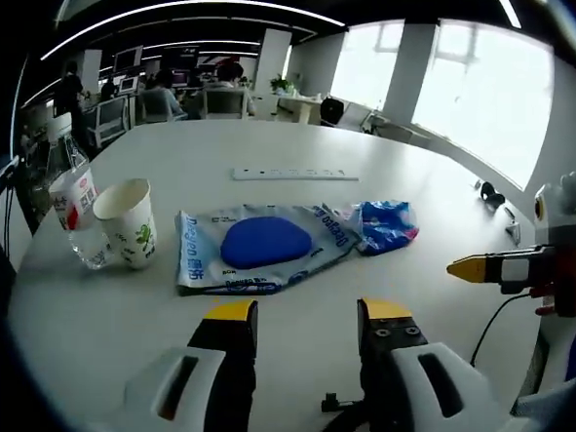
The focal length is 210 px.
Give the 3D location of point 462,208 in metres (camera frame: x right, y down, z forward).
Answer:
(0.549, -0.024, 0.479)

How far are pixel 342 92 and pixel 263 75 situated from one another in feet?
7.694

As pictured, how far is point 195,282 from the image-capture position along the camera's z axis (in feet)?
0.592

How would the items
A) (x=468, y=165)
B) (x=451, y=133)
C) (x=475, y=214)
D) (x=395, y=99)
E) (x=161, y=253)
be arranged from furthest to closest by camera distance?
(x=395, y=99)
(x=451, y=133)
(x=468, y=165)
(x=475, y=214)
(x=161, y=253)

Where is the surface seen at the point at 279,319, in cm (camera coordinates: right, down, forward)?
(-0.9, 9.6, 17.6)

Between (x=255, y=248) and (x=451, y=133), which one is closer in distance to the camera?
(x=255, y=248)

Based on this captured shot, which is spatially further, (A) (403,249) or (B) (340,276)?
(A) (403,249)

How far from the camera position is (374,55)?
2.577 m

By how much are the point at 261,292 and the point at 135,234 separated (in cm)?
13.9

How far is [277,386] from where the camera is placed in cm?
12.2

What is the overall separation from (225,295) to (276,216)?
12.8 cm

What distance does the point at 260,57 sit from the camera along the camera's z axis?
418.4cm

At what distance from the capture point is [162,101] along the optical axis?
1510mm

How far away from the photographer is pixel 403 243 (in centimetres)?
28.4

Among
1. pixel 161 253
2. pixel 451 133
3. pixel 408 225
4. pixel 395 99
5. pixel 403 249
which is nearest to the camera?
pixel 161 253

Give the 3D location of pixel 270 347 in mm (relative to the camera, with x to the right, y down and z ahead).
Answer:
(-17, 113, 151)

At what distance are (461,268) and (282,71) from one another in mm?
5895

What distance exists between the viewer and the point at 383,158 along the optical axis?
0.692 meters

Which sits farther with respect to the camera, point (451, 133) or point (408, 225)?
point (451, 133)

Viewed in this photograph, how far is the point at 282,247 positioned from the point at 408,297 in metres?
0.170

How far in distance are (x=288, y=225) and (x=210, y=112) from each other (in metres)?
2.007

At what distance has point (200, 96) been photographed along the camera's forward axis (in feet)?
5.388

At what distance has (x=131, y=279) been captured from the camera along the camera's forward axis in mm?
171
